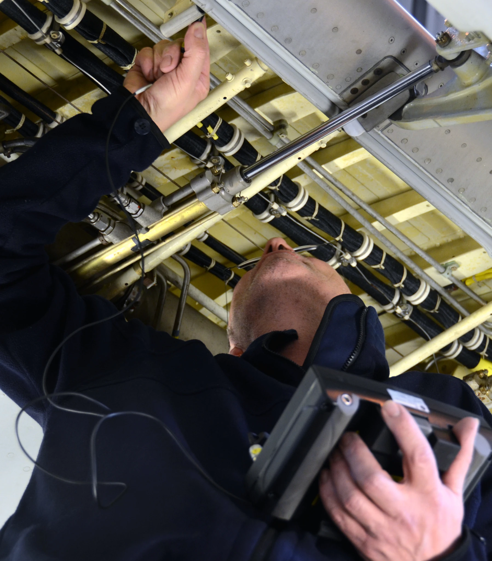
how far is the wire loom at (329, 254) from the black braided cable sleeve at (348, 232) in real life
=> about 0.06 metres
How far should the jaws open to grab the black braided cable sleeve at (348, 232)?
=> about 0.03 metres
What is the depth value of the wire loom at (329, 254)?
=> about 1.59 metres
